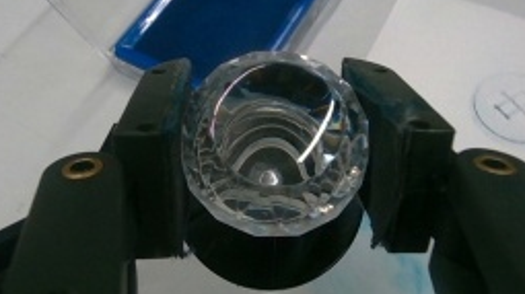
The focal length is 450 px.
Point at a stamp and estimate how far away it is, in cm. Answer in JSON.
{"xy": [274, 149], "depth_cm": 9.8}
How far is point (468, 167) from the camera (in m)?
0.08
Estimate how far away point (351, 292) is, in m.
0.19
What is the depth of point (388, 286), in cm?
18.5
